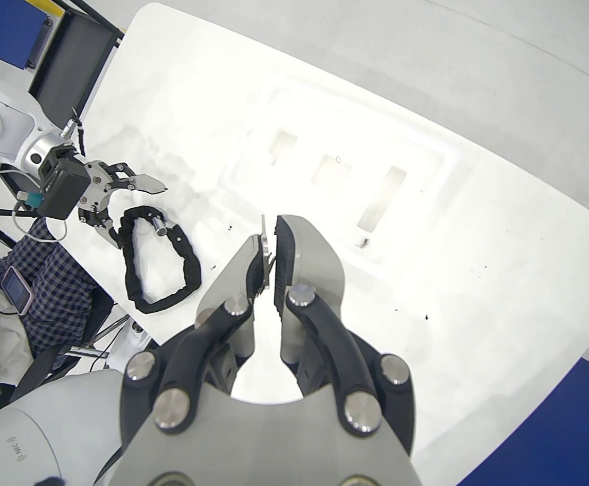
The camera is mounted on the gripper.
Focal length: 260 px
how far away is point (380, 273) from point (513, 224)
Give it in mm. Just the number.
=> 197
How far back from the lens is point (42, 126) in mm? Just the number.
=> 311
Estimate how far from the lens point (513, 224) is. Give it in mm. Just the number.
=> 355
